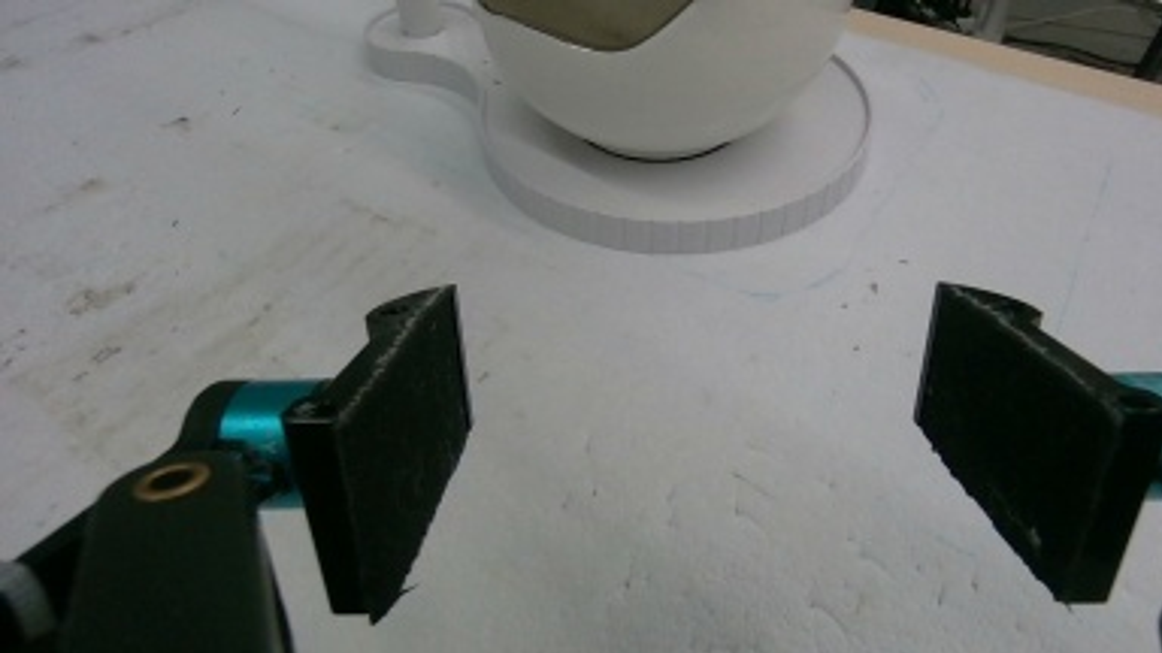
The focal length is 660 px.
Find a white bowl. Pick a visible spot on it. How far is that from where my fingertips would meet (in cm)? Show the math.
Where the fingertips would meet: pixel (692, 400), depth ≈ 11.2 cm
White bowl: pixel (661, 86), depth ≈ 20.6 cm
Forward = object depth − fingertip depth = 20.6 − 11.2 = 9.4 cm
Right of the fingertips ≈ -0.2 cm
Down from the fingertips ≈ -9.3 cm
Total distance = √(forward² + right² + down²) = √(9.4² + (-0.2)² + (-9.3)²) = 13.2 cm
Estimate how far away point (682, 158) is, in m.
0.255
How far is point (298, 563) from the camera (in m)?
0.169
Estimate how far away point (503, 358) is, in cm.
21.1
